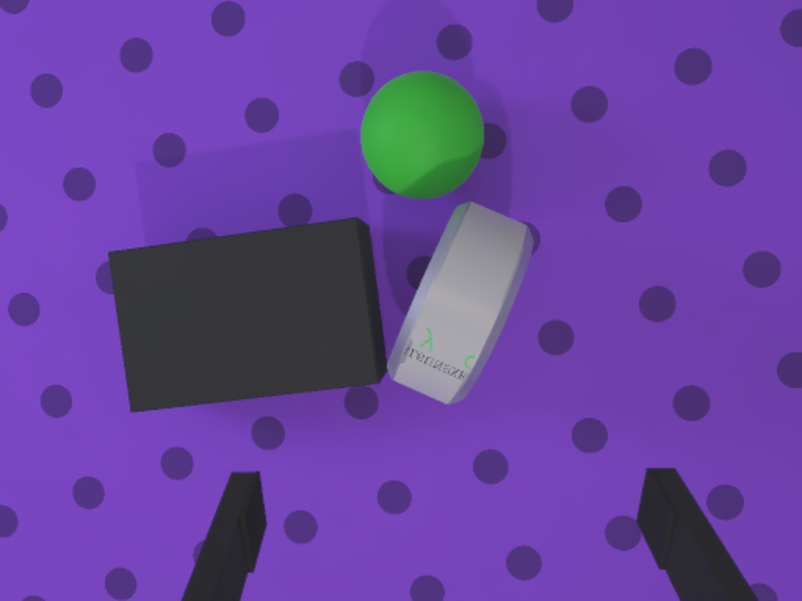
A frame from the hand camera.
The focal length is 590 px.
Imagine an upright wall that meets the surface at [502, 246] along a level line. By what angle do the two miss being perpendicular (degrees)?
41
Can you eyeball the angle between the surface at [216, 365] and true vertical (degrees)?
90
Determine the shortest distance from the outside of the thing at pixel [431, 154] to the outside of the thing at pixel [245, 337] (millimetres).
19
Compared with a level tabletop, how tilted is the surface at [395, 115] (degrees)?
23
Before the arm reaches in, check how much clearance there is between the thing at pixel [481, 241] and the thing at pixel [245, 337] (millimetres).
5
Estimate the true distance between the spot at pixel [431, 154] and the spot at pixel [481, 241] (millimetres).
49
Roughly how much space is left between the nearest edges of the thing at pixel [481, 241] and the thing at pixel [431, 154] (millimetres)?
10
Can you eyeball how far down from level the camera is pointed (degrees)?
85
